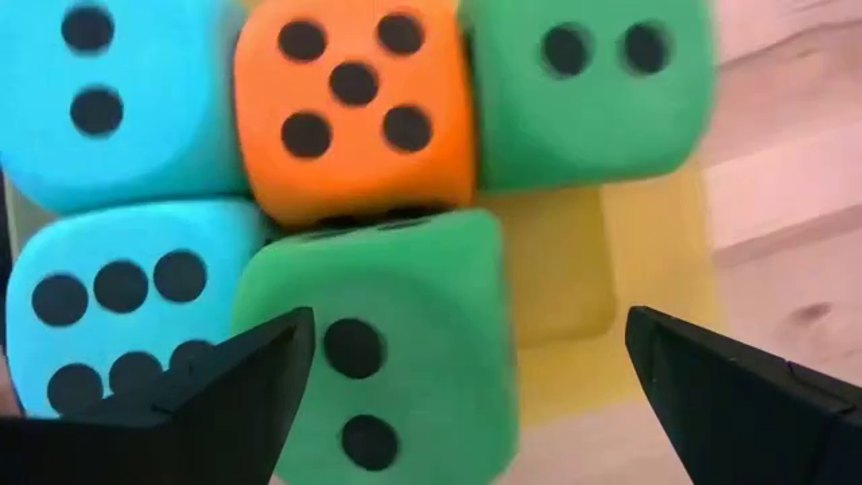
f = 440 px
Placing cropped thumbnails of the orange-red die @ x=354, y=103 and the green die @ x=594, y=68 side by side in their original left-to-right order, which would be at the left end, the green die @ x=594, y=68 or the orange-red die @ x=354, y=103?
the orange-red die
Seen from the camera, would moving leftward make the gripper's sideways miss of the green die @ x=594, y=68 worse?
yes
